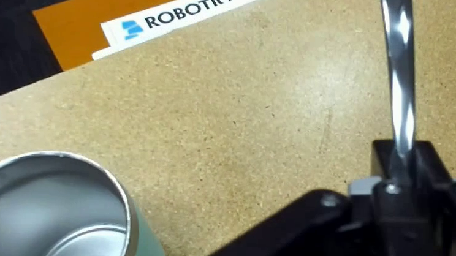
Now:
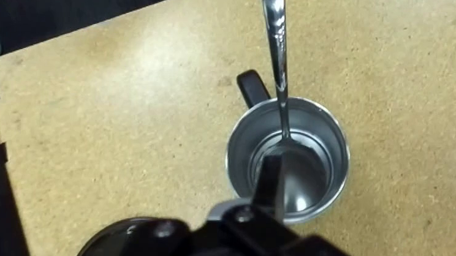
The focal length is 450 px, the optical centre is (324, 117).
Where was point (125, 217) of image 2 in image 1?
out of view
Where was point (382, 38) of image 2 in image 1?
[240, 121]
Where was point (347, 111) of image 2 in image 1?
[205, 215]
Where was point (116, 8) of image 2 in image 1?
out of view
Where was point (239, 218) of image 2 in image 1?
on the gripper
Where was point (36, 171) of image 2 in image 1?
out of view
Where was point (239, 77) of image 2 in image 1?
hidden
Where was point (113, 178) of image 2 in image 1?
out of view
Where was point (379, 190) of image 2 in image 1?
out of view
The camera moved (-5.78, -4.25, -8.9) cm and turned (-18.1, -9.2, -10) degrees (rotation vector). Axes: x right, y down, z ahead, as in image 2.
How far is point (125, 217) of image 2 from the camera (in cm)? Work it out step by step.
Match in image 1: out of view, so can't triangulate
Estimated depth ≈ 40.6 cm
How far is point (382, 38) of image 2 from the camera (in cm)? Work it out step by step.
Match in image 1: (240, 121)
Lens distortion: small
With the camera's turn undone = (240, 121) rotated by (18.1, 9.2, 10) degrees = (324, -33)
Disparity in y = -33 − 38 = -71 px
Pixels from centre = -33 − 117 = -150 px
Depth = (focal length × move down − pixels from centre × move ahead) ÷ disparity = (450 × (-4.25) − (-150) × (-8.9)) ÷ (-71) = (-1912.5 − 1335) ÷ (-71) = -3247.5 ÷ (-71) = 45.7 cm
